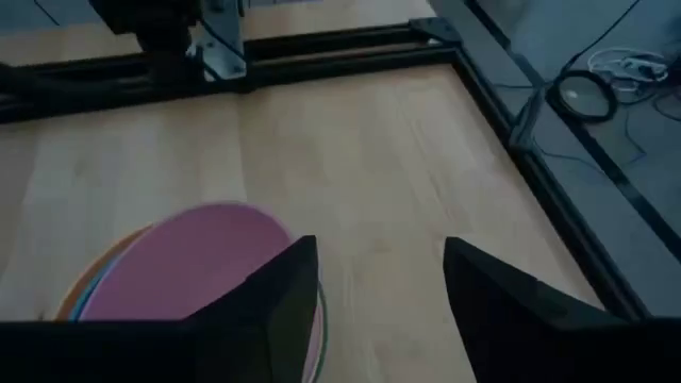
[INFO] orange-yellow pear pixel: not visible
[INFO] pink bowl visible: yes
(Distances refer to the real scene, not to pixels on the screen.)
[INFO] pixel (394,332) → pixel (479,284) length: 0.237 m
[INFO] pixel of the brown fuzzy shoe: no brown fuzzy shoe visible
